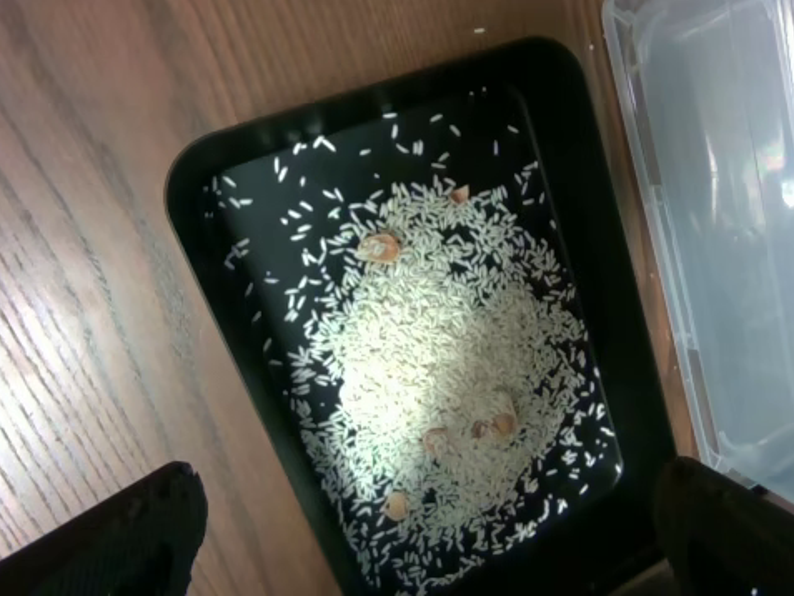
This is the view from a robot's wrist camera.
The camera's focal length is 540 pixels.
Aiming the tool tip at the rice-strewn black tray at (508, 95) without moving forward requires four centimetres right and four centimetres up.
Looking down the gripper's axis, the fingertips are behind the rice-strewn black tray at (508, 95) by twenty-two centimetres.
